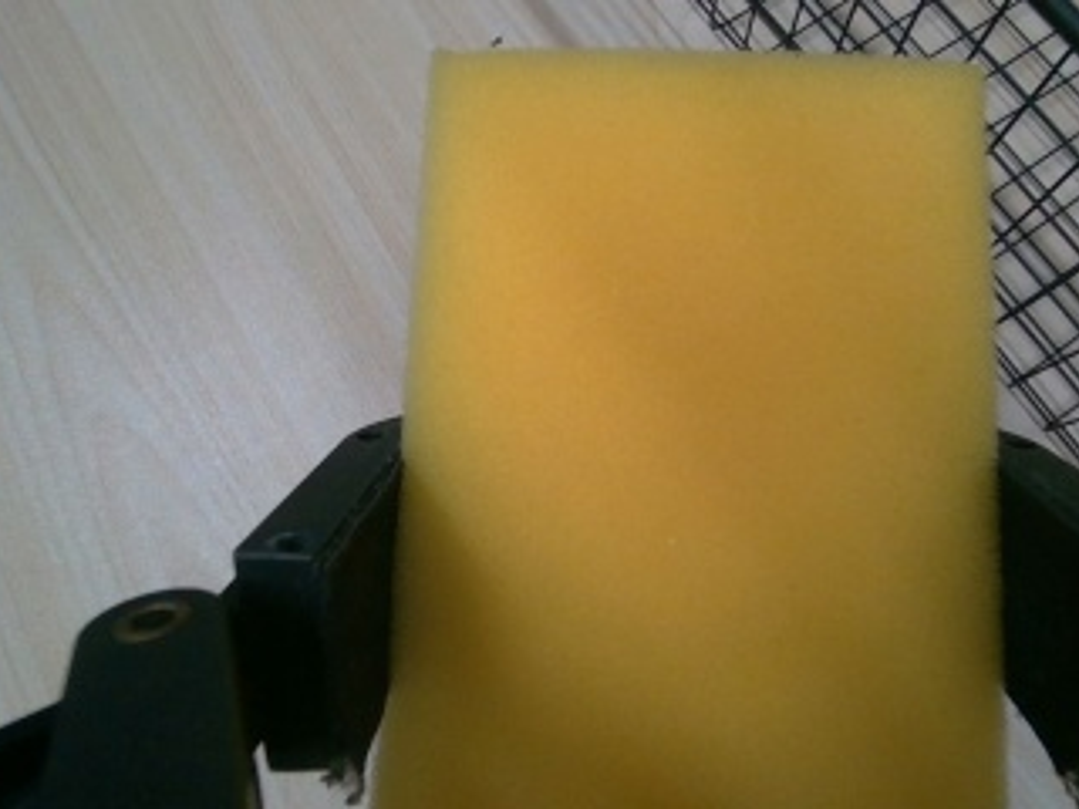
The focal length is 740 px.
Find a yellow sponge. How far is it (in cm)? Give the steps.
Pixel: (703, 439)
Opposite edges: (406, 429), (993, 429)
Apparent size = 993 - 406 = 587 px
Actual size ≈ 6.5 cm
Distance = focal length · actual size / apparent size = 740 · 6.5 / 587 = 8.2 cm
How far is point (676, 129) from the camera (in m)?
0.081
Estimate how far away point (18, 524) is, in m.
0.170
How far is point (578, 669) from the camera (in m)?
0.077
